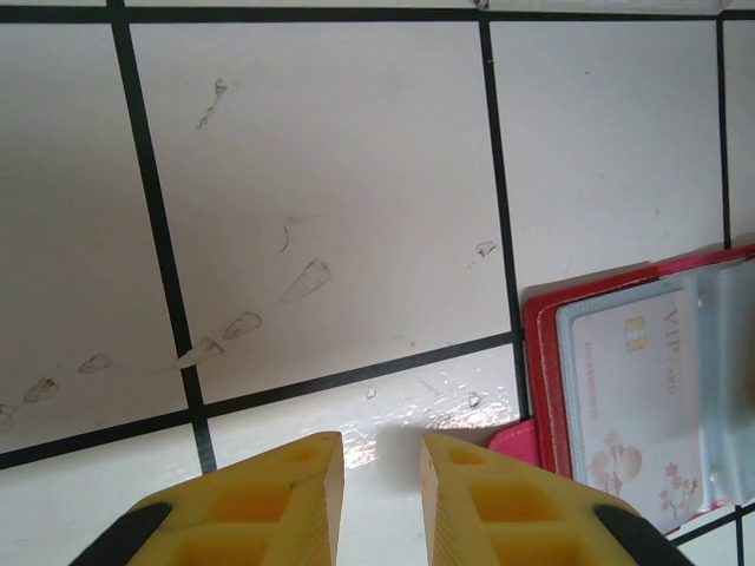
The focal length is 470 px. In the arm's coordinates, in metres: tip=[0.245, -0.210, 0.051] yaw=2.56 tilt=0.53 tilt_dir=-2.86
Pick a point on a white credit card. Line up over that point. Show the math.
White credit card: pixel (635, 418)
Where the gripper would land: (328, 395)
Error right in the picture ≈ 0.107 m
Error up in the picture ≈ -0.017 m
Picture right, in the arm's axes = (cos(yaw), sin(yaw)) = (cos(2.56), sin(2.56)) = (-0.836, 0.549)
Picture up, in the arm's axes = (-sin(yaw), cos(yaw)) = (-0.549, -0.836)
Move = error right * picture right + error up * picture up = 0.107 * (-0.836, 0.549) + (-0.017) * (-0.549, -0.836) = (-0.080, 0.073) m
Goal = tip + move = (0.245, -0.210) + (-0.080, 0.073) = (0.165, -0.137) m
Distance to move = sqrt((-0.080)^2 + 0.073^2) = 0.108 m
Lined up to begin with (within 0.02 m)? 0.108 >= 0.02, so no
